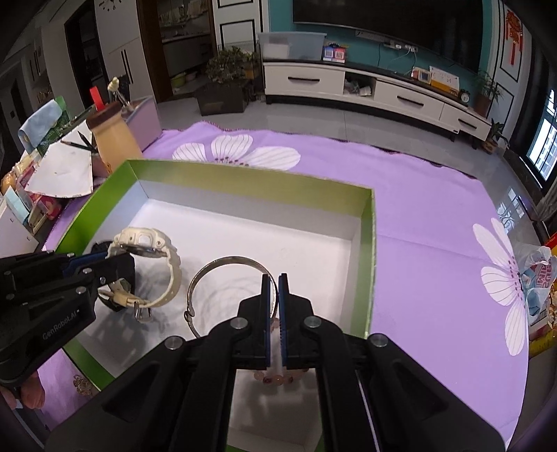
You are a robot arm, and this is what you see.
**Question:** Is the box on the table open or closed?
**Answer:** The box is open at the top.

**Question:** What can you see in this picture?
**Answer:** An open box with green edges and a white inside sits on a purple tablecloth with white flowers, with black gripper parts in front and a long, low cabinet in the background.

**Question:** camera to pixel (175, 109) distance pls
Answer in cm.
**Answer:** 175.6 cm

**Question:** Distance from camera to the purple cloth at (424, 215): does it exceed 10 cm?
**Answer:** yes

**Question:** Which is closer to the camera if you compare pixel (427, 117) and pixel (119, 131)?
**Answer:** pixel (119, 131)

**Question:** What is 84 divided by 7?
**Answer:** 84 divided by 7 is 12.

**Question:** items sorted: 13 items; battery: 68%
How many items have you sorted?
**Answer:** I have sorted 13 items.

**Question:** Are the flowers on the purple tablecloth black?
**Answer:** No, they're white.

